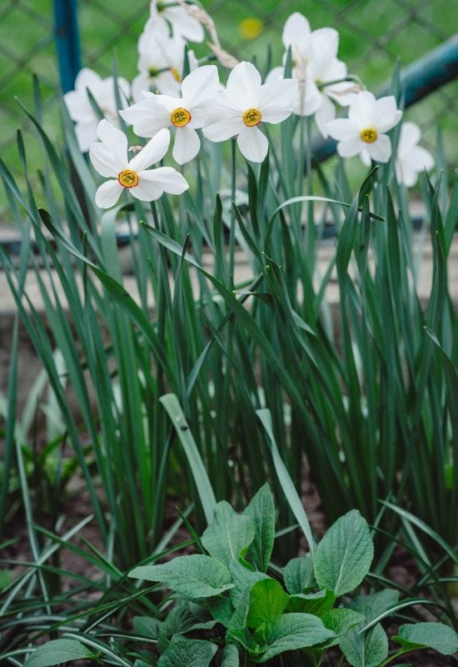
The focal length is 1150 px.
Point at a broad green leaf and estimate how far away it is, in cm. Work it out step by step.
Pixel: (189, 575)
Endpoints: (129, 572), (230, 579)
Size in the image = √((230 − 129)² + (579 − 572)²) = 101 px
True size ≈ 5.8 cm
Depth = focal length × true size ÷ size in the image = 1150 × 5.8 ÷ 101 = 66.0 cm
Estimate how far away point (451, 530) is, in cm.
79.3
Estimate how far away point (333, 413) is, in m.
0.783
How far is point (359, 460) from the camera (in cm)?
78.8
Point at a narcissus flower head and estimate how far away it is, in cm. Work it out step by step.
Pixel: (249, 109)
Endpoints: (219, 141), (281, 79)
Size in the image = √((281 − 219)² + (141 − 79)²) = 88 px
True size ≈ 5.1 cm
Depth = focal length × true size ÷ size in the image = 1150 × 5.1 ÷ 88 = 66.6 cm
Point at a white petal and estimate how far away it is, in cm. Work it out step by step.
Pixel: (147, 116)
Endpoints: (126, 122), (169, 111)
Size in the image = √((169 − 126)² + (122 − 111)²) = 44 px
True size ≈ 2.6 cm
Depth = focal length × true size ÷ size in the image = 1150 × 2.6 ÷ 44 = 68.0 cm
